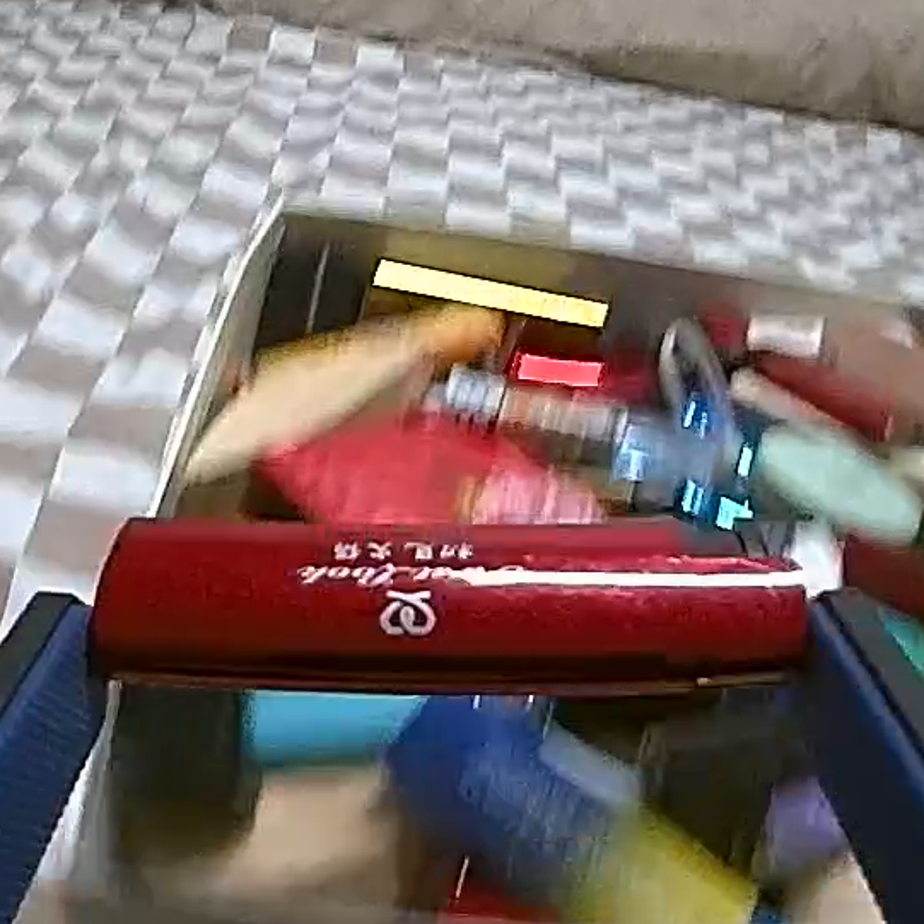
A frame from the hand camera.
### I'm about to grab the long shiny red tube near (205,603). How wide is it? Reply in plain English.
My estimate is 0.8 inches.

